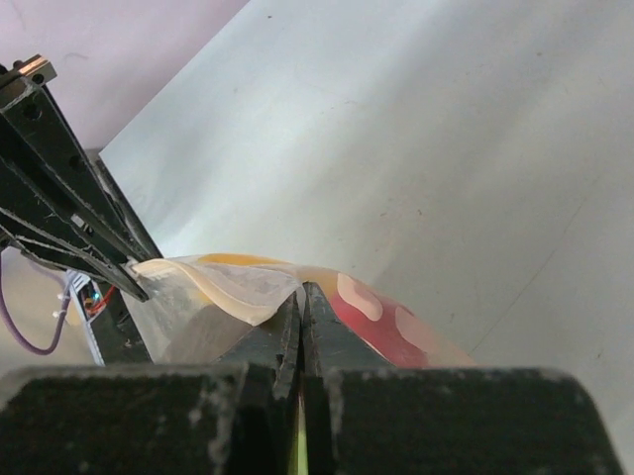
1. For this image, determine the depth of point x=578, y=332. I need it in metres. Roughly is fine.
Approximately 0.32 metres.
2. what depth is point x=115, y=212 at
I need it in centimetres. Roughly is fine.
Looks like 23 centimetres.
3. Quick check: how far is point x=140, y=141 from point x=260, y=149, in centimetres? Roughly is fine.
Around 27 centimetres.
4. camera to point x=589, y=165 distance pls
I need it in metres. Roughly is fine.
Roughly 0.37 metres from the viewpoint.
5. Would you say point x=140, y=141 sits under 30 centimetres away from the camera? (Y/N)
N
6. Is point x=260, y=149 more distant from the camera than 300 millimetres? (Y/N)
Y
